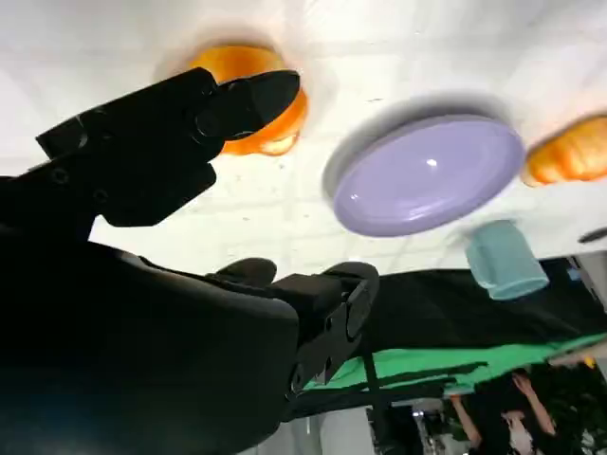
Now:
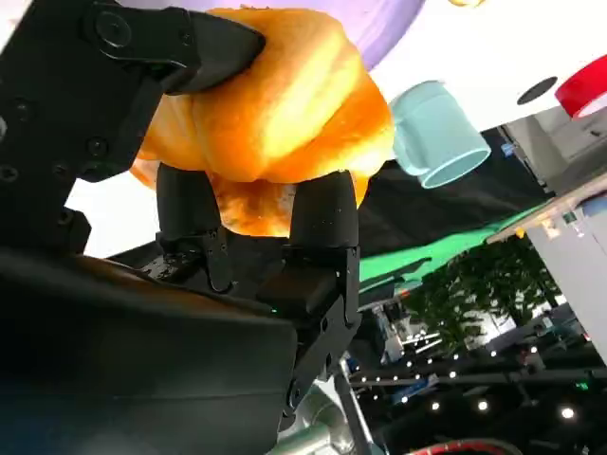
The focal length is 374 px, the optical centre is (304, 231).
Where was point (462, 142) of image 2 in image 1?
[526, 268]
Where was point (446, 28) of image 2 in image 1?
[519, 191]
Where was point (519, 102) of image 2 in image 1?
[581, 241]
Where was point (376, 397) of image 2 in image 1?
out of view
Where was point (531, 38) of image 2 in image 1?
[587, 201]
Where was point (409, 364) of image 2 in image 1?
out of view
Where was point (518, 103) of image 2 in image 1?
[580, 242]
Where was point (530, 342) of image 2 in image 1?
out of view
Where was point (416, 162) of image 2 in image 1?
[487, 278]
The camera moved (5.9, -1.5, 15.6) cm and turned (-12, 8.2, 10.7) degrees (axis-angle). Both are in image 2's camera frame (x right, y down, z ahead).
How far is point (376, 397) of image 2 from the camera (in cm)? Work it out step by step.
In image 1: out of view, so can't triangulate
Depth ~ 449.1 cm
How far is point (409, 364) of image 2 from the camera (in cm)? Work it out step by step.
In image 1: out of view, so can't triangulate
Depth ~ 453.2 cm
